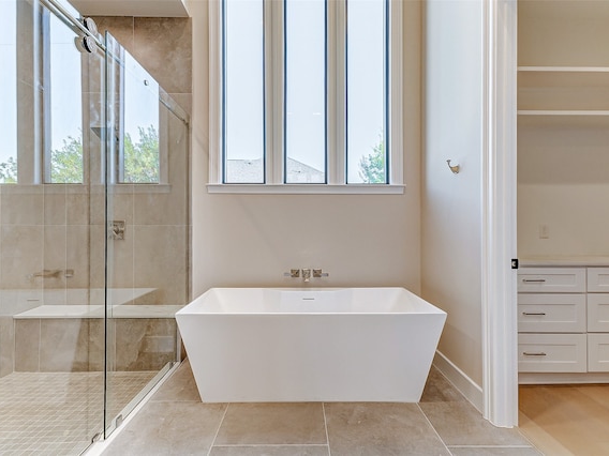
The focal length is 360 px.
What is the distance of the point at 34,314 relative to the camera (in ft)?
6.00

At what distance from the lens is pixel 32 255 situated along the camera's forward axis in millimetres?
1817

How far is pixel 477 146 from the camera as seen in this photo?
210 centimetres

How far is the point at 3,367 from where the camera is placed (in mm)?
1735

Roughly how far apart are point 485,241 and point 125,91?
2.25 meters

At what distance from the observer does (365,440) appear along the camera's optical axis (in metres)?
1.79

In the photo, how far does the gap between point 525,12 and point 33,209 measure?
3.50m

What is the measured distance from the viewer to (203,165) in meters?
2.96

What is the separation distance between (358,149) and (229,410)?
2.22 metres

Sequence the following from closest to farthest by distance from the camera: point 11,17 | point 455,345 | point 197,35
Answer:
point 11,17, point 455,345, point 197,35

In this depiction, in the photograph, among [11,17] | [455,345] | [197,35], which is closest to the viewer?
[11,17]

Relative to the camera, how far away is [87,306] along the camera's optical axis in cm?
195

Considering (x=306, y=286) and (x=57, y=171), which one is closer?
(x=57, y=171)

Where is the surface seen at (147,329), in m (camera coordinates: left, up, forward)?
(1.06, -0.68, 2.40)

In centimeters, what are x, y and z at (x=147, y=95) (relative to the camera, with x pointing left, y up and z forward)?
(105, 88, 237)

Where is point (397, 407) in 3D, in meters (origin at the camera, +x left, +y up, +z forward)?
(-0.54, -1.05, 2.11)

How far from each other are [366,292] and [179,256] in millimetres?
1491

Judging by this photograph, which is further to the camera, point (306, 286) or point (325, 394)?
point (306, 286)

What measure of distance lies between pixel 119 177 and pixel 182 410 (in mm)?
1413

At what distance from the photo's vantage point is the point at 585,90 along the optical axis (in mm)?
2788

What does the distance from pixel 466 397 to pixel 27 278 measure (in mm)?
2562

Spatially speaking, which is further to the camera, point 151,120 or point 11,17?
point 151,120

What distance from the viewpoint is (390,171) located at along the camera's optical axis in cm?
307
